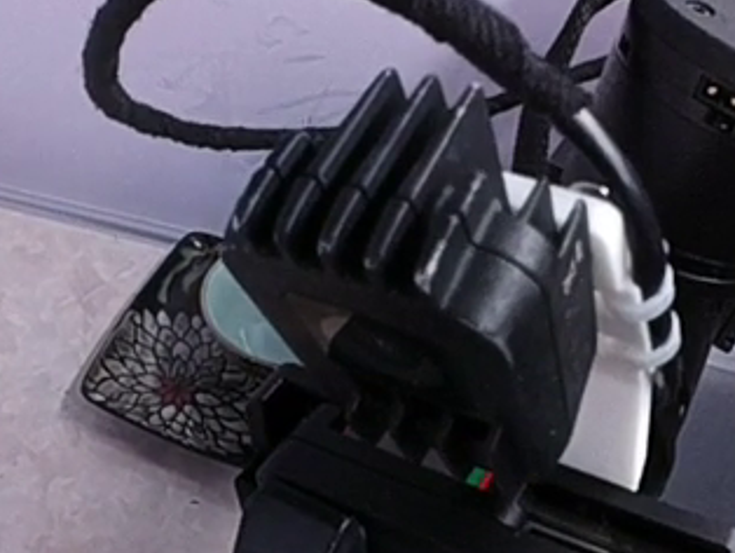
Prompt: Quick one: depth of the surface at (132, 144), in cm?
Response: I'd say 71.0 centimeters.

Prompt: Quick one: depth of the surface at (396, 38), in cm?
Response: I'd say 61.4 centimeters.

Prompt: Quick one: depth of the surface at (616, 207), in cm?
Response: I'd say 9.6 centimeters.

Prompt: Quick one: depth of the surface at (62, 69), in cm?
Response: I'd say 67.2 centimeters.

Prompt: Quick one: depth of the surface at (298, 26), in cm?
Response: I'd say 62.1 centimeters.

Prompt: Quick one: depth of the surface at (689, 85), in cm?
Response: I'd say 14.6 centimeters.

